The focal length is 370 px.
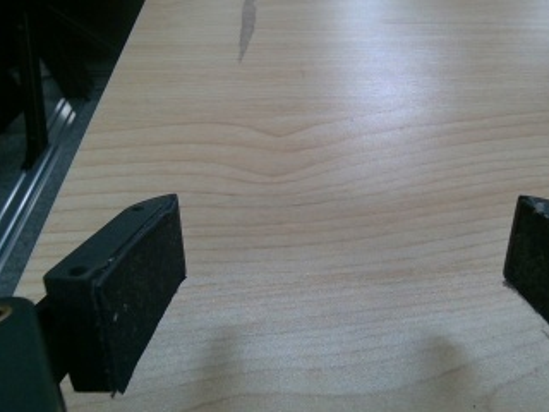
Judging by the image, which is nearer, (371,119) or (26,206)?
(371,119)

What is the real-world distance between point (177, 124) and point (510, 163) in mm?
150

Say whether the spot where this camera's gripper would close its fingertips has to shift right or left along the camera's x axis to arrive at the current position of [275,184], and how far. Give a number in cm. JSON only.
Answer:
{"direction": "left", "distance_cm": 2.0}

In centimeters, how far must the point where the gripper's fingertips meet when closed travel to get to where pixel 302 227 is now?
2.8

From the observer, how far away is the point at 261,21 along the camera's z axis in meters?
0.241

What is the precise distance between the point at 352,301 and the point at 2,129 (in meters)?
1.565

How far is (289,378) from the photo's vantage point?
0.347 feet

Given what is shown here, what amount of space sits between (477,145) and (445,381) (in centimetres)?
10.5

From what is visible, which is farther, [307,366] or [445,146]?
[445,146]

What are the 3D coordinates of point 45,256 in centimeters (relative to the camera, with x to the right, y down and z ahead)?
(-7.5, 1.7, 12.9)

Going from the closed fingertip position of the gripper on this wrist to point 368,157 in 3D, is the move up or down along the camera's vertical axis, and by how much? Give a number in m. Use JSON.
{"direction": "up", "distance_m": 0.028}

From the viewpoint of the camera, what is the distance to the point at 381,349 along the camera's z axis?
10.8 centimetres

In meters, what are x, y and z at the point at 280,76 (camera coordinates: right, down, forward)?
(0.004, -0.070, 0.201)

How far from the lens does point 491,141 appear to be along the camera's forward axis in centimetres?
15.8

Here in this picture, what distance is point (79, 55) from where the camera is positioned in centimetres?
153.1

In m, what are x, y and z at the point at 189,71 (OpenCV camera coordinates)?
(-0.046, -0.074, 0.209)

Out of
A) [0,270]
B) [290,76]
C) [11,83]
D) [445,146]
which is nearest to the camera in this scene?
[445,146]

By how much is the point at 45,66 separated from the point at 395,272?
1.689 m

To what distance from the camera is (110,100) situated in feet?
0.642

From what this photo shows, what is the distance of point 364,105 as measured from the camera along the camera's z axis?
0.593 feet

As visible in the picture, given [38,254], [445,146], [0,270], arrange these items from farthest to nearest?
1. [0,270]
2. [445,146]
3. [38,254]

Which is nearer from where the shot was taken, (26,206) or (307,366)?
(307,366)

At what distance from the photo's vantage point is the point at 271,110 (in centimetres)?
18.3

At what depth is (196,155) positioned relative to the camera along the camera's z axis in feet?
0.545

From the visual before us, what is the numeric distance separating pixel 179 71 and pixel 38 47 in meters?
1.452

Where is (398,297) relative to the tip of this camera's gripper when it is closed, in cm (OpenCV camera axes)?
(2.0, 2.3, 0.6)

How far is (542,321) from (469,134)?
88mm
